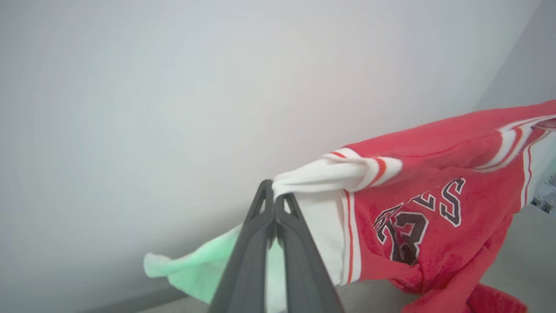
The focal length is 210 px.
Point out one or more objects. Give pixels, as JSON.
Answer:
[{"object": "garment", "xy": [434, 174]}, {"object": "pale wall", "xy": [173, 87]}, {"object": "mint-green cloth", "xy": [204, 270]}]

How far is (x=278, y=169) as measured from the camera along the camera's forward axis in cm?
32.4

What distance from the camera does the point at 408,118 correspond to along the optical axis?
35.6 centimetres
